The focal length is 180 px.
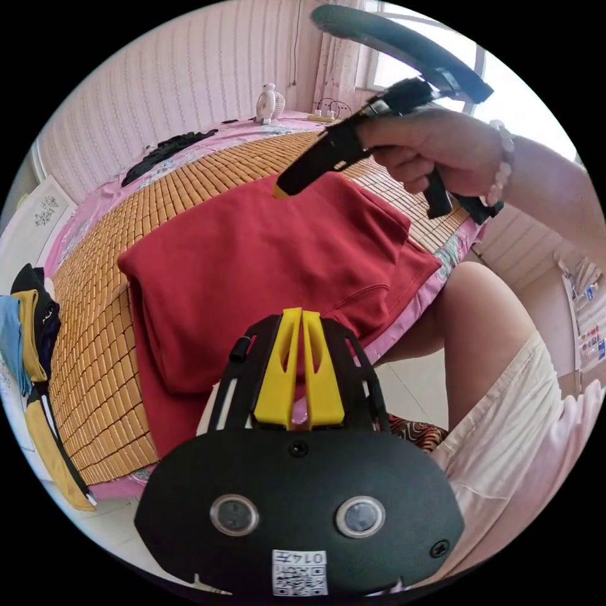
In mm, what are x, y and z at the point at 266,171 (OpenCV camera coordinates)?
(-114, -419, 439)

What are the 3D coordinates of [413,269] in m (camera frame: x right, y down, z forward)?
(0.194, -0.071, 0.276)

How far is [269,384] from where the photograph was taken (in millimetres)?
72

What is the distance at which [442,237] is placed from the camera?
34.9cm

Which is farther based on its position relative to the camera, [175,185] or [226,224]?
[175,185]

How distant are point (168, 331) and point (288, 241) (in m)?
0.20

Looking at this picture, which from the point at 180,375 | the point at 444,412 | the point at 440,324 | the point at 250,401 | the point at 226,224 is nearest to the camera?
the point at 250,401

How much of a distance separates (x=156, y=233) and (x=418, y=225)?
549 mm

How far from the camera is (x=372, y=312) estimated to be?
8.68 inches

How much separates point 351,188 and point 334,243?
0.463 feet

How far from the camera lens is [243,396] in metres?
0.07

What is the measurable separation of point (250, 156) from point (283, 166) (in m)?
0.18

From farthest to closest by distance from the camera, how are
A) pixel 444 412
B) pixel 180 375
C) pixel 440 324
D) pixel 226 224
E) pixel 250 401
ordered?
pixel 444 412 → pixel 440 324 → pixel 226 224 → pixel 180 375 → pixel 250 401

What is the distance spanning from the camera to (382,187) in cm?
42.1

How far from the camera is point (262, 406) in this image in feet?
0.21

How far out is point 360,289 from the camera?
0.757 ft

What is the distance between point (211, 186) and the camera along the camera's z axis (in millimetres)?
403

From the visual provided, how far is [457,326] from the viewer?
273mm

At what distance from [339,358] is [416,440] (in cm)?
28.8

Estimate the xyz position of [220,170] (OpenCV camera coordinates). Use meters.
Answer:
(-0.278, -0.460, 0.445)

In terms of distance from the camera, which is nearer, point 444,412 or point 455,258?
point 455,258

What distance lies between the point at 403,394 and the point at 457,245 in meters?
0.69

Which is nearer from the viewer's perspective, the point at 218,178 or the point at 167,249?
the point at 167,249
